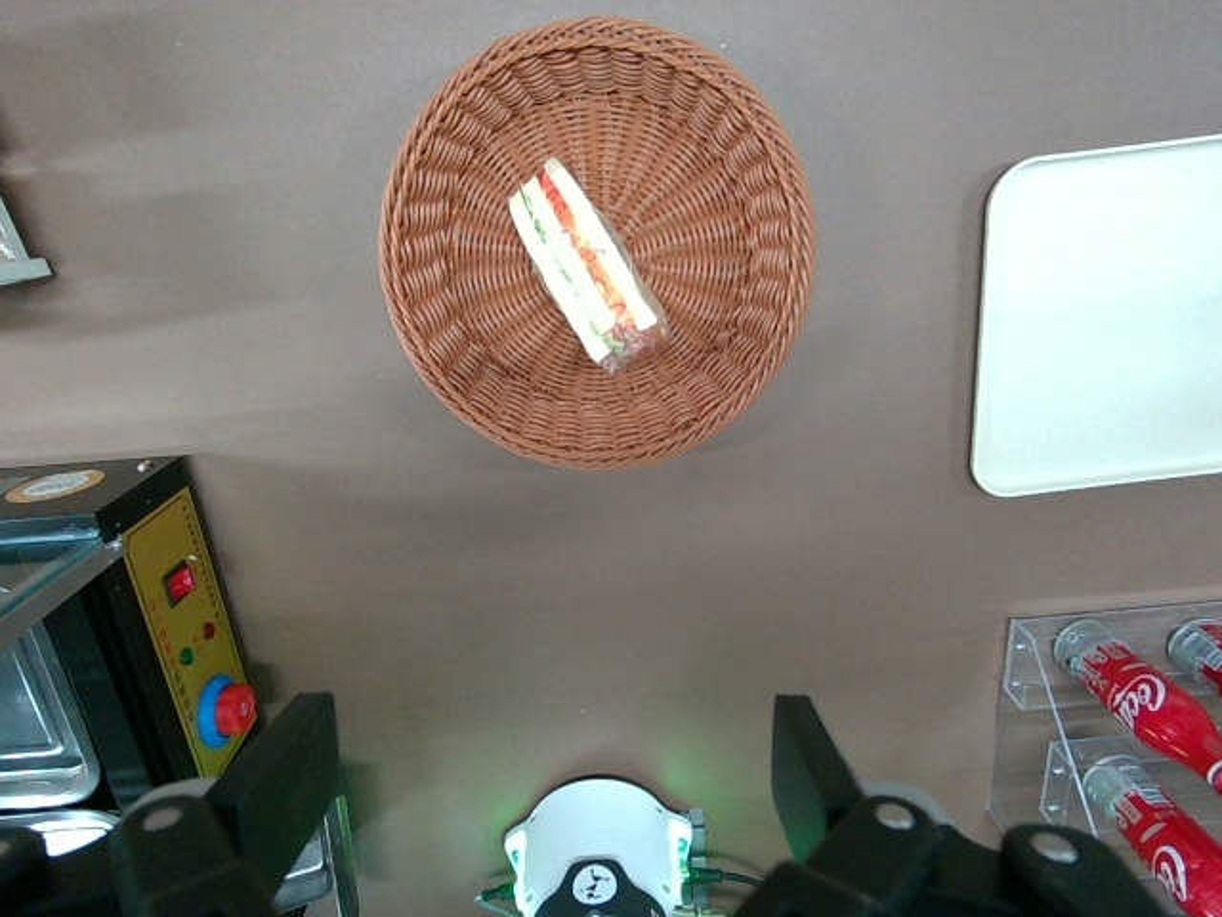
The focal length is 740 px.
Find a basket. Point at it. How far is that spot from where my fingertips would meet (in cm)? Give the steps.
Where the fingertips would meet: pixel (561, 706), depth ≈ 16.3 cm
Basket: pixel (669, 138), depth ≈ 51.1 cm
Ahead = object depth − fingertip depth = 51.1 − 16.3 = 34.8 cm
Right of the fingertips ≈ 4.9 cm
Down from the fingertips ≈ -28.1 cm
Total distance = √(ahead² + right² + down²) = √(34.8² + 4.9² + (-28.1)²) = 45.0 cm
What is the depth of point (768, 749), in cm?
72.3
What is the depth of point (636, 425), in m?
0.566
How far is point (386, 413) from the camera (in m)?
0.593
